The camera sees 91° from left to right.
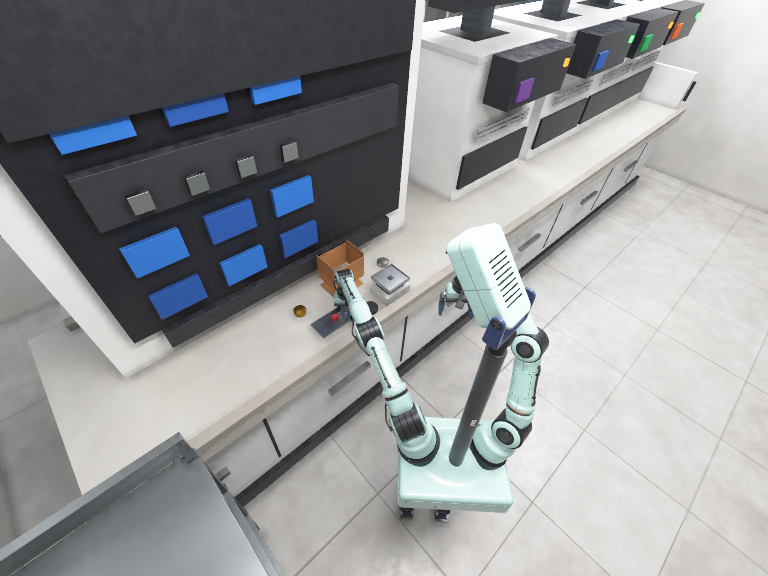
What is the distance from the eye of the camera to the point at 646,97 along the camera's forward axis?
3.97m

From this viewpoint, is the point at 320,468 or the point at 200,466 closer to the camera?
the point at 200,466

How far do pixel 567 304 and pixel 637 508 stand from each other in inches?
58.66

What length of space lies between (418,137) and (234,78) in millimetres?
1541

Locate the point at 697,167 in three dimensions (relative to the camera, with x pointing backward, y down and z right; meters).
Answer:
(-4.413, -1.406, 3.658)

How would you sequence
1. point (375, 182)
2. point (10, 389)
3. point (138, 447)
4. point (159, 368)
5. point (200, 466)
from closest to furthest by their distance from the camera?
point (200, 466), point (138, 447), point (159, 368), point (375, 182), point (10, 389)

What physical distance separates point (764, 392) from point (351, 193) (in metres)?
3.11

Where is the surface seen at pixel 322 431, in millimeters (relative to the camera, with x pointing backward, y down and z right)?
(-2159, 819, -351)

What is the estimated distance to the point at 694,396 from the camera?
2.56 m

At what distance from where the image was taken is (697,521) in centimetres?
203.5

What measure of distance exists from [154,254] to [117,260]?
4.12 inches

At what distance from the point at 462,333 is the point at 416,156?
1319 mm

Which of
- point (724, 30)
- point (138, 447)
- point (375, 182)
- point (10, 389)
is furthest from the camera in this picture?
point (724, 30)

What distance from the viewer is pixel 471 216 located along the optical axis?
2421 mm

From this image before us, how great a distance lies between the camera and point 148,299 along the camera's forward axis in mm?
1369

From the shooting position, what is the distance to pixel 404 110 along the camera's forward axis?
1.73 metres

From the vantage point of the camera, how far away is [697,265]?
3.50 meters

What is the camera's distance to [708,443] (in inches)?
91.94

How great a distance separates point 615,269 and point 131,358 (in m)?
3.67

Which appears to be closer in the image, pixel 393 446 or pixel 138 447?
pixel 138 447

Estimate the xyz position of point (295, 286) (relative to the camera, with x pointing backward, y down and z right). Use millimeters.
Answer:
(-1934, -8, -453)

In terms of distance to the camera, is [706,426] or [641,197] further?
[641,197]

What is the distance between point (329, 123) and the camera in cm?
143.5
